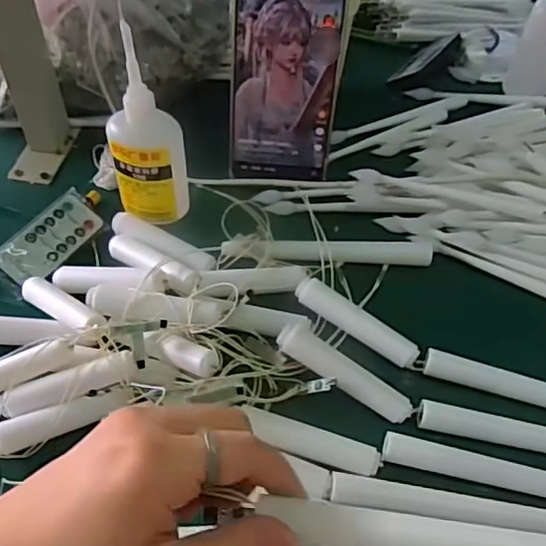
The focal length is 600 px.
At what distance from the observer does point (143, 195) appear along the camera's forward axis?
45.3 cm

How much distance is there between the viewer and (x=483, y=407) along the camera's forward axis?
39.0cm

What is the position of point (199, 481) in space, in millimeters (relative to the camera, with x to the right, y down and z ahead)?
(-25, 73, 202)

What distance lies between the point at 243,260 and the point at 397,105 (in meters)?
0.248

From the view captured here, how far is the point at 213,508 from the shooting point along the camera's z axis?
224mm

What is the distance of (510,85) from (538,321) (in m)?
0.263

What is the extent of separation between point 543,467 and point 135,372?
0.251 m

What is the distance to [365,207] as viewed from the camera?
1.568 ft

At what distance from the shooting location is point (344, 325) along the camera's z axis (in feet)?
1.348

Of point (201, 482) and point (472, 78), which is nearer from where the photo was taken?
point (201, 482)

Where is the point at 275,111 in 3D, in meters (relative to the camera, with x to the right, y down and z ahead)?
(0.001, -0.123, 0.468)

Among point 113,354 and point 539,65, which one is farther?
point 539,65

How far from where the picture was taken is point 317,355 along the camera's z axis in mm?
377

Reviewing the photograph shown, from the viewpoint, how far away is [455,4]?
2.120 ft

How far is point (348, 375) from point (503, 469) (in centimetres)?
10.2

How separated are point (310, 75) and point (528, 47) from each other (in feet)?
0.768

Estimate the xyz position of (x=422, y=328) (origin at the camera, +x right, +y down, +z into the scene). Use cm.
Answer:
(10.3, 3.9, 42.6)

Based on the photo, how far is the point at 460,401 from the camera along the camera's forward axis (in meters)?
0.393

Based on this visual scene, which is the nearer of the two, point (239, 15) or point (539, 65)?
point (239, 15)

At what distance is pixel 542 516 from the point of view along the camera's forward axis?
1.125 ft

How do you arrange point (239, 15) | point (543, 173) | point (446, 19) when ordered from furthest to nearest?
point (446, 19)
point (543, 173)
point (239, 15)

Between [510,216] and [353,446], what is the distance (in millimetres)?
225

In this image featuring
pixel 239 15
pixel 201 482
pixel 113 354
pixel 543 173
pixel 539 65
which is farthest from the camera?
pixel 539 65
